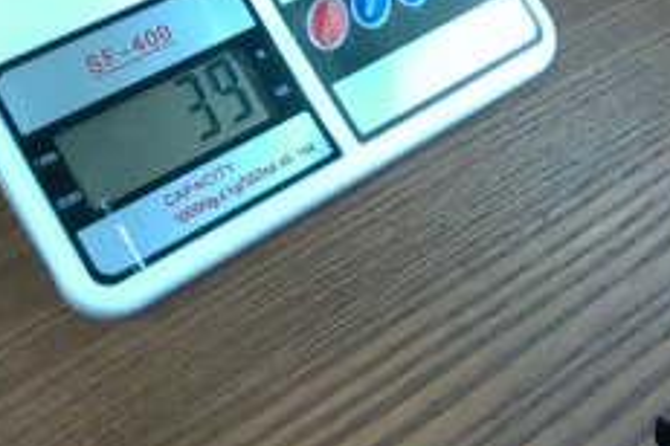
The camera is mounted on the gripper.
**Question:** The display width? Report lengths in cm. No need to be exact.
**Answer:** 2 cm

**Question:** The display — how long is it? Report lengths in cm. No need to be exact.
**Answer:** 5 cm

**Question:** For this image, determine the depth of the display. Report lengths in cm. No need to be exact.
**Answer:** 22 cm

